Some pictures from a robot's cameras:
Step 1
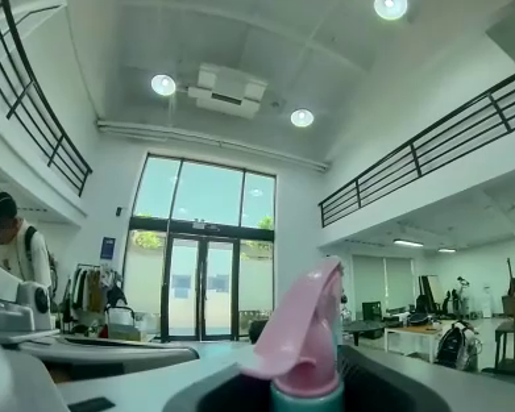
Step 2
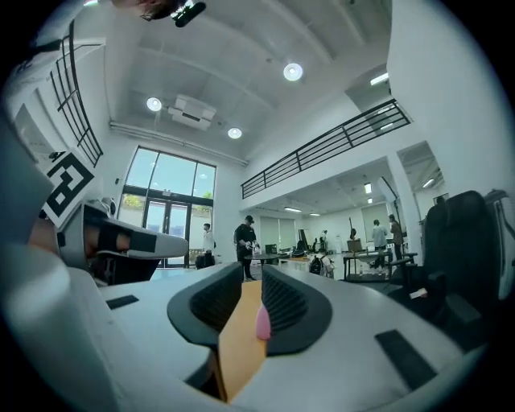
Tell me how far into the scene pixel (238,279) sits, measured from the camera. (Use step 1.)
442 centimetres
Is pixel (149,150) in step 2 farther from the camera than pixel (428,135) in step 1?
yes
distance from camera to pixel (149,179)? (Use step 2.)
348 centimetres
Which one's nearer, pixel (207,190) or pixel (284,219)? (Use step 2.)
pixel (207,190)
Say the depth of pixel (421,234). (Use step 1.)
366 centimetres
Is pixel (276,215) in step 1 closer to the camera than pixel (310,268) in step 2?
no
